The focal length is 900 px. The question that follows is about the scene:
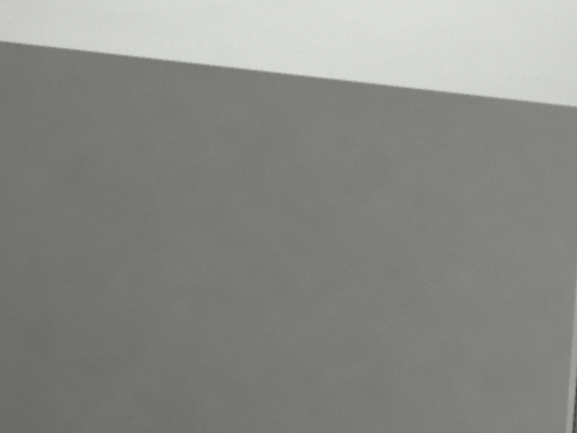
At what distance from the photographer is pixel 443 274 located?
0.965ft

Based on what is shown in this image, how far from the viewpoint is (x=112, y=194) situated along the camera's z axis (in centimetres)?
34.5

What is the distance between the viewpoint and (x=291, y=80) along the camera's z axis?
11.02 inches

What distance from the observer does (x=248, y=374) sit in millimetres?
369

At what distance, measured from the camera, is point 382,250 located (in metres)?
0.300

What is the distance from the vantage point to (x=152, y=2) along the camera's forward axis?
34.7cm

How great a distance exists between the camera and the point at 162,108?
0.310 meters

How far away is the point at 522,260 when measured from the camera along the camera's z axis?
0.276 metres
